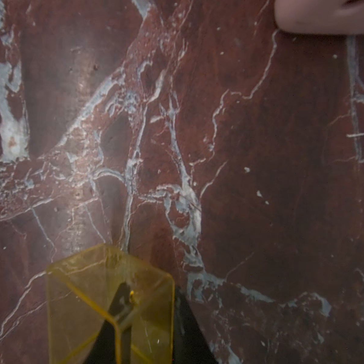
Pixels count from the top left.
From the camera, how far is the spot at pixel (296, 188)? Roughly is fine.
13 cm

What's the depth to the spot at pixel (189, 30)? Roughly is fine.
11 cm

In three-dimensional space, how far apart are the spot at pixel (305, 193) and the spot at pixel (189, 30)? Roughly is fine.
11 cm

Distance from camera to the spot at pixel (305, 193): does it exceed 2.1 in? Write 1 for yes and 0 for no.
1

